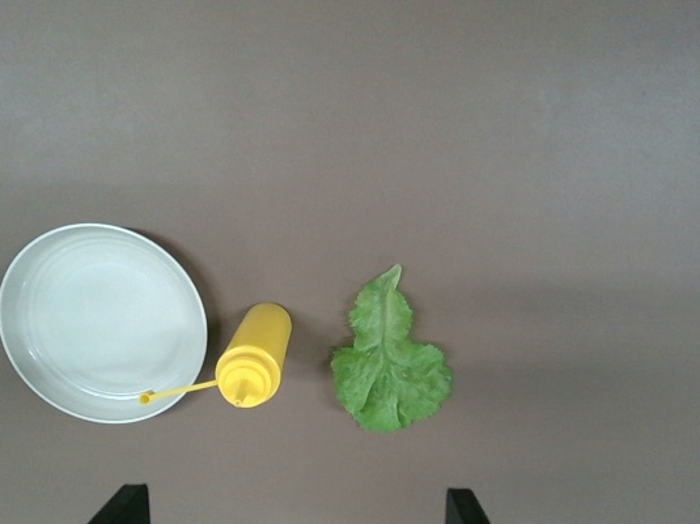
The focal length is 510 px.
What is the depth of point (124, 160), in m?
0.47
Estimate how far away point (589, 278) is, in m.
0.49
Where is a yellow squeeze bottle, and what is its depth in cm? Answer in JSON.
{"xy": [254, 354], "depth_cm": 37.2}
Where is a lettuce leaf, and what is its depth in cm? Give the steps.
Pixel: (390, 365)
Edge pixels: (354, 302), (413, 421)
Apparent size = sqrt((413 - 354)^2 + (421 - 302)^2) = 133 px
Physical size ≈ 14.0 cm
Distance from the camera = focal length * physical size / apparent size = 510 * 14.0 / 133 = 53.7 cm
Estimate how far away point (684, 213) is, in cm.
47.9
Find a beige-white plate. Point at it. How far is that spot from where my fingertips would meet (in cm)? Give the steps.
Where the fingertips would meet: at (302, 499), depth ≈ 16.4 cm
Beige-white plate: at (101, 323), depth ≈ 50.0 cm
Forward = object depth - fingertip depth = 50.0 - 16.4 = 33.6 cm
Right of the fingertips ≈ -22.1 cm
Down from the fingertips ≈ -5.2 cm
Distance = sqrt(forward^2 + right^2 + down^2) = sqrt(33.6^2 + (-22.1)^2 + (-5.2)^2) = 40.6 cm
